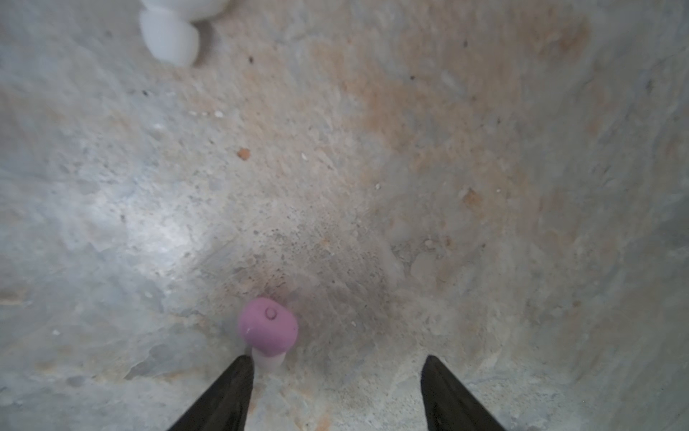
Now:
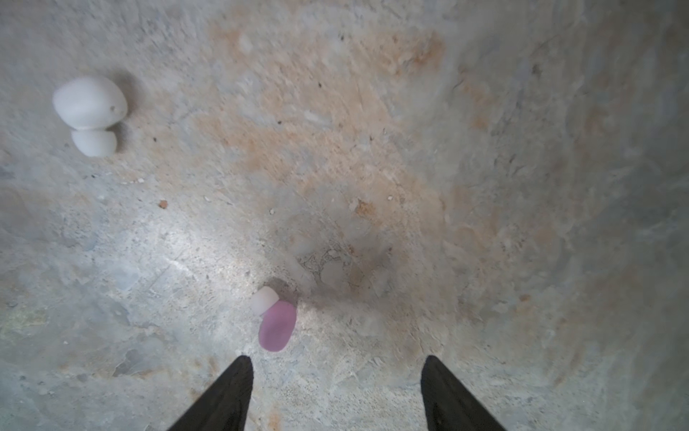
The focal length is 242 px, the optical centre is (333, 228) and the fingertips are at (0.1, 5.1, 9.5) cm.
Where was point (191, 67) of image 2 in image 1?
out of view
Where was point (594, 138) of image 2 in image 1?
[667, 163]
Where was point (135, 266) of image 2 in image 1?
[186, 233]
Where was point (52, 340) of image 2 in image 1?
[32, 328]
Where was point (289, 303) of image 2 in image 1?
[370, 296]
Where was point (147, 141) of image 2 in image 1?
[239, 60]
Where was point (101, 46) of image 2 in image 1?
out of view
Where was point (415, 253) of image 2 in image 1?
[504, 252]
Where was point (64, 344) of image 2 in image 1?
[52, 334]
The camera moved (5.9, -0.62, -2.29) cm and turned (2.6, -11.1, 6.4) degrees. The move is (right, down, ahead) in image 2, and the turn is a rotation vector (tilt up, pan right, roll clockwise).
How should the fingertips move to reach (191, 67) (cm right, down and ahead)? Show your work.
Match in image 1: out of view, so can't triangulate
Depth ~ 9.5 cm
Right of the camera ~ -5.6 cm
Down from the camera ~ -5.9 cm
From the fingertips = (right, down, depth) - fingertips = (-5.6, -5.9, 9.5) - (0.1, 5.1, 9.5) = (-5.7, -11.0, 0.0) cm
Would closing now pinch that exact spot? no
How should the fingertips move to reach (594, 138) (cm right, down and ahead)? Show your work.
Match in image 1: (667, 163)
Lens distortion: small
Without the rotation = (667, 163) rotated by (-2.6, 11.1, -6.4) degrees = (832, 99)
Parallax in x = 832 - 594 = 238 px
Pixels from centre = 832 - 333 = 499 px
Depth = (focal length * move right - pixels from centre * move ahead) / parallax = (242 * 5.9 - 499 * (-2.29)) / 238 = (1427.8 - (-1142.71)) / 238 = 2570.51 / 238 = 10.8 cm
Right of the camera ~ 11.7 cm
Down from the camera ~ -3.8 cm
From the fingertips = (right, down, depth) - fingertips = (11.7, -3.8, 10.8) - (0.1, 5.1, 9.5) = (11.6, -8.9, 1.3) cm
Would closing now pinch that exact spot? no
